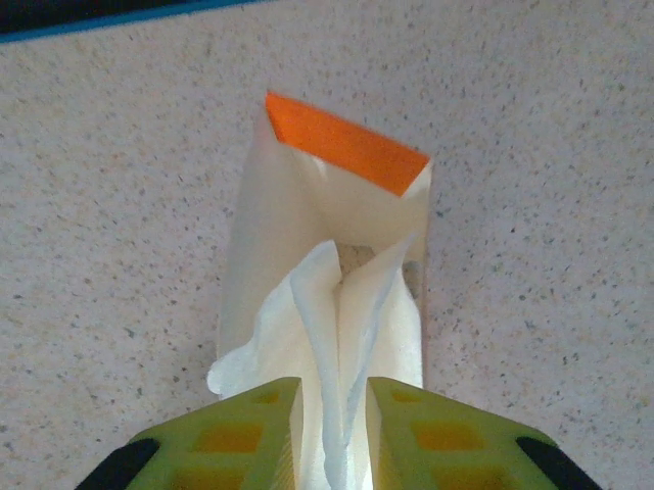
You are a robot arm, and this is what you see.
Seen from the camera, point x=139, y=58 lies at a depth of 27 cm.
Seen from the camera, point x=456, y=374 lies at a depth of 22 cm.
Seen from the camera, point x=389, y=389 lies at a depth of 8 cm.
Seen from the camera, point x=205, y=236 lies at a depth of 24 cm.
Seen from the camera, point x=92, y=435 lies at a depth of 21 cm.
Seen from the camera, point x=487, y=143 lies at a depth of 25 cm.
